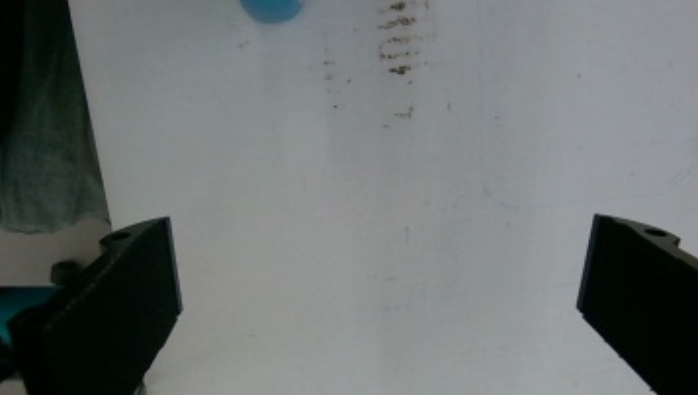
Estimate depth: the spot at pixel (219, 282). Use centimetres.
35.0
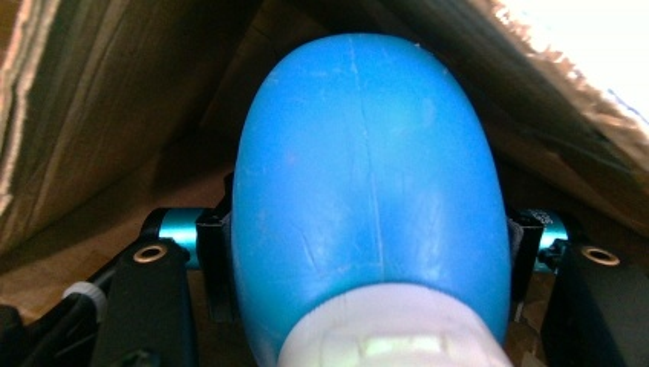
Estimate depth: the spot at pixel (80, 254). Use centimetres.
6.8
